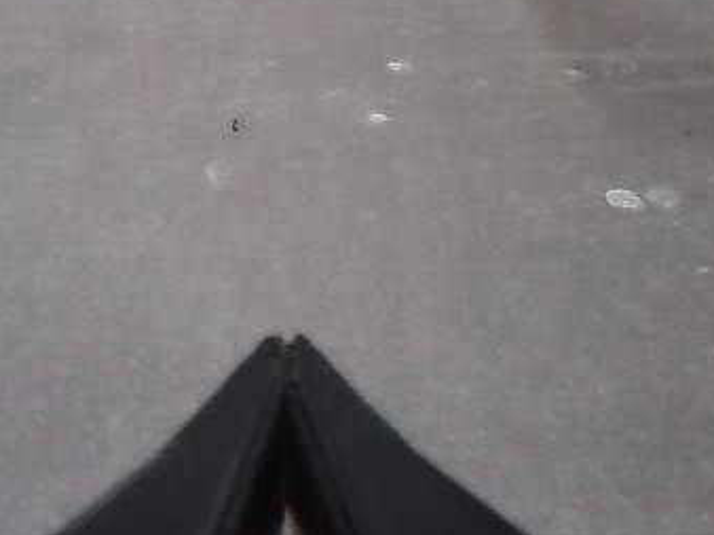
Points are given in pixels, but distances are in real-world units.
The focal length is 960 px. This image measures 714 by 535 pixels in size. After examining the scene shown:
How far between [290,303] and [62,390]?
0.09m

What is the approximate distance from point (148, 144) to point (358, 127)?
0.11 metres

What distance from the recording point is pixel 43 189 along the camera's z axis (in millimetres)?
431

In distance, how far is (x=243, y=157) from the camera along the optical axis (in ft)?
1.52

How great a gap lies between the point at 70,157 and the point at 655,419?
28.8 centimetres

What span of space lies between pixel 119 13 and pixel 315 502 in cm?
58.1

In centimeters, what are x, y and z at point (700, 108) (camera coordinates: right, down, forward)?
(18.2, -8.5, 52.3)

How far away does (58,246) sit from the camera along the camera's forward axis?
15.49 inches

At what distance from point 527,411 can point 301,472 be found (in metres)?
0.23

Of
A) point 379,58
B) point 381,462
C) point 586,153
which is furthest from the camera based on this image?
point 379,58

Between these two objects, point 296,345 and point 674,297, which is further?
point 674,297

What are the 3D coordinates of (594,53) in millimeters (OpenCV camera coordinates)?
(144, -130, 586)

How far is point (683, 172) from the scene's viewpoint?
0.47 m

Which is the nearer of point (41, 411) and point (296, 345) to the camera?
point (296, 345)

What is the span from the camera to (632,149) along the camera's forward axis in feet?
1.58

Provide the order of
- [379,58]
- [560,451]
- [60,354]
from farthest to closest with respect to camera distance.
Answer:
[379,58] > [60,354] > [560,451]

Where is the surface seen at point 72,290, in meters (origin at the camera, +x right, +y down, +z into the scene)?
(-0.110, 0.009, 0.369)

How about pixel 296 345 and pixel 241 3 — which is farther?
pixel 241 3

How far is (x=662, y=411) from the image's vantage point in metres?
0.33

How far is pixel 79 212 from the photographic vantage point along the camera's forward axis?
0.41m

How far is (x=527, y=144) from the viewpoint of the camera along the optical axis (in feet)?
1.59

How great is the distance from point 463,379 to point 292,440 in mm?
230

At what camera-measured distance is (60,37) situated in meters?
0.59
